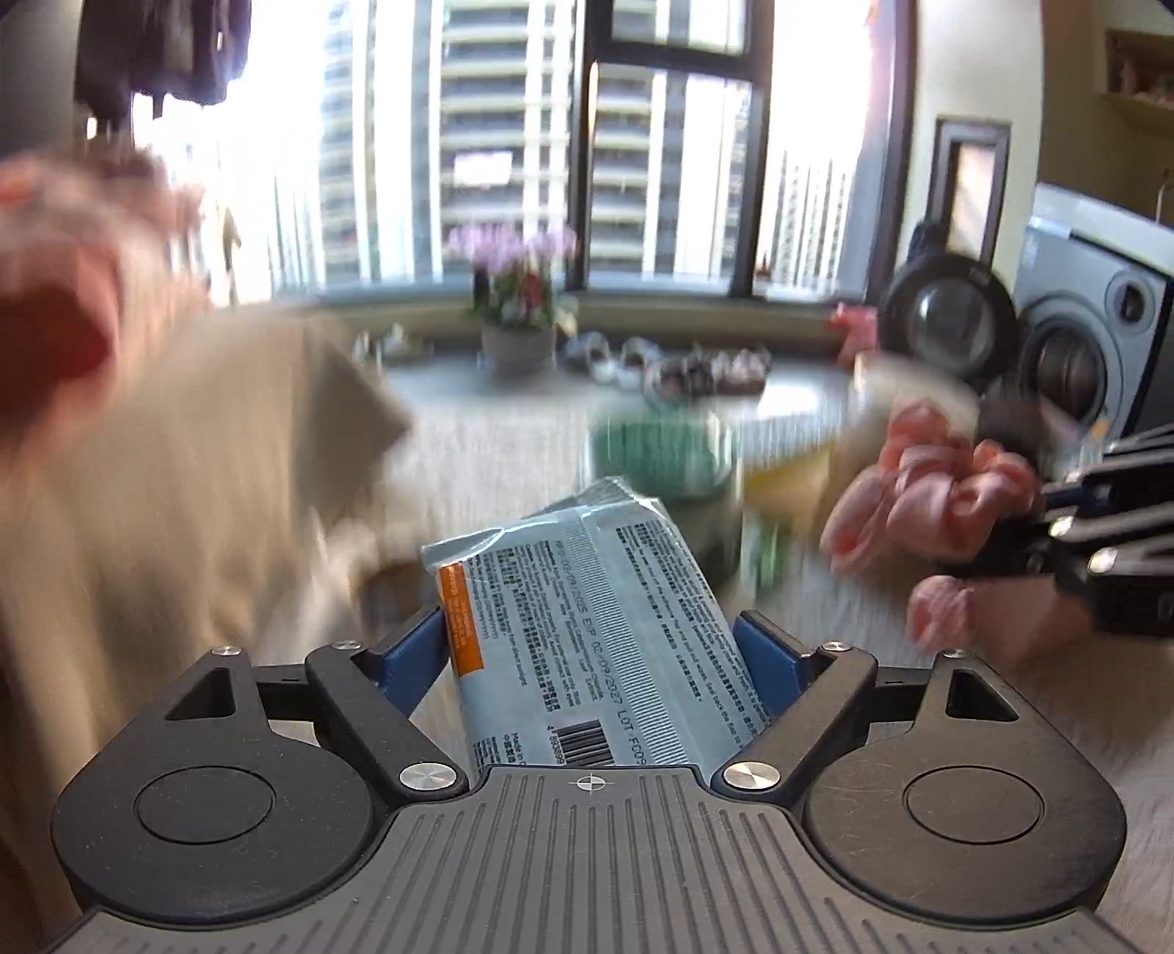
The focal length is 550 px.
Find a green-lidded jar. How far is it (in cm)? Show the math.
Position in the image: (679, 459)
Endpoints: (616, 417), (741, 525)
Size in the image = √((741 - 616)² + (525 - 417)²) = 165 px
True size ≈ 7.5 cm
Depth = focal length × true size / size in the image = 550 × 7.5 / 165 = 25.0 cm
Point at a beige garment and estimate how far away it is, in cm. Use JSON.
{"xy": [156, 541], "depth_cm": 13.9}
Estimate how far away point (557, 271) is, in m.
2.10
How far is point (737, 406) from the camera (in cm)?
178.5
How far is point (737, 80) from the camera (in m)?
1.66
